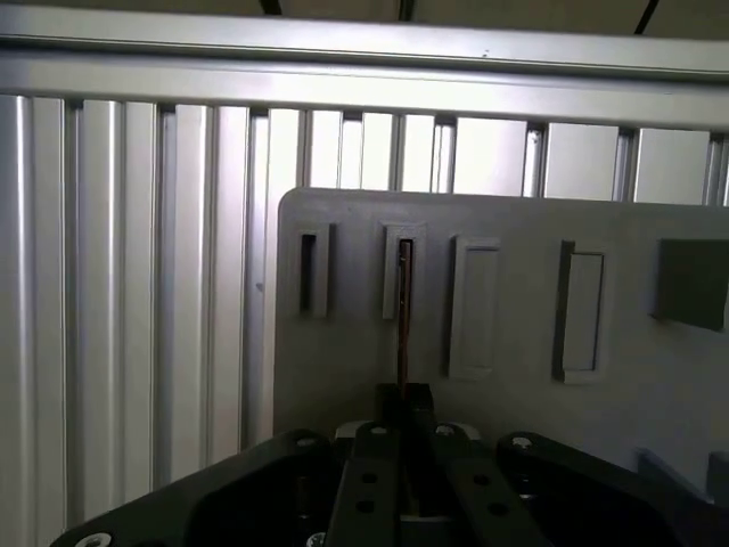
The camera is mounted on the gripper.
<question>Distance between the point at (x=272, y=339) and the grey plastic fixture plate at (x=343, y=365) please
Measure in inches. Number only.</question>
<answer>1.3</answer>
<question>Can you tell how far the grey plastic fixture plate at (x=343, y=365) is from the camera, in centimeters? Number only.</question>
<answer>19.1</answer>
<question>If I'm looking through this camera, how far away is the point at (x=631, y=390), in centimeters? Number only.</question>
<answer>19.2</answer>
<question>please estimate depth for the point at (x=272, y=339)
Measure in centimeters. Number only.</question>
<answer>19.8</answer>
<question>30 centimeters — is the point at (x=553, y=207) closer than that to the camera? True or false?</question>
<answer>True</answer>
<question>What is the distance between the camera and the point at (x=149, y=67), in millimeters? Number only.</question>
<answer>190</answer>
